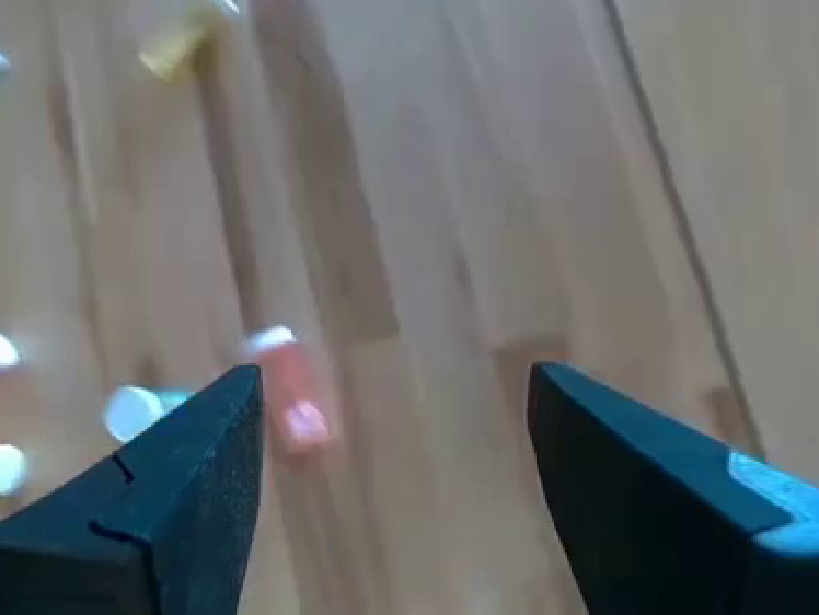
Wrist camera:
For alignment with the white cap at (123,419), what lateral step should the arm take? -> Left 11.9 centimeters.
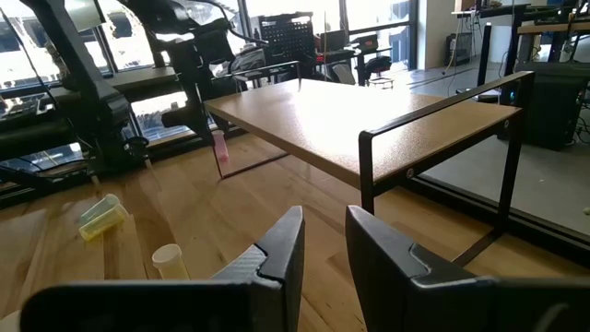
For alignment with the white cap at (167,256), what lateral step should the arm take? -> Left 14.0 centimeters.
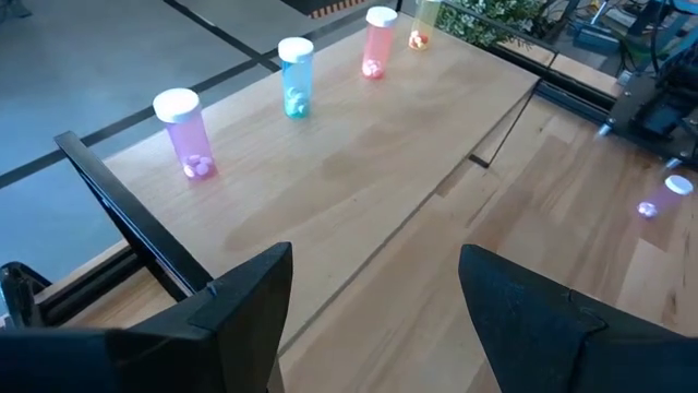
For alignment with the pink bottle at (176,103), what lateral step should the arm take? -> Left 11.8 centimeters.
